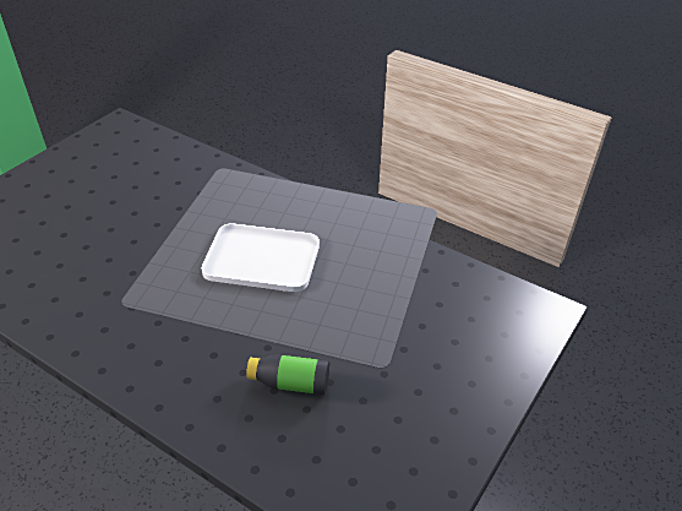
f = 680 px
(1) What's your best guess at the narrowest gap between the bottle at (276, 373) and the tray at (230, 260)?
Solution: 153 millimeters.
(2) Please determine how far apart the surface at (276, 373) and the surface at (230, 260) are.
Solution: 278 millimeters.
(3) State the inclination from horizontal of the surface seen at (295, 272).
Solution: 0 deg.
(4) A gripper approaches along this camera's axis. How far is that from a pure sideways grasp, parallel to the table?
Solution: 42 deg.
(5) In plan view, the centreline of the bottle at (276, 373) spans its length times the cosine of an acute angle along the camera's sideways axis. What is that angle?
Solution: 8 deg.
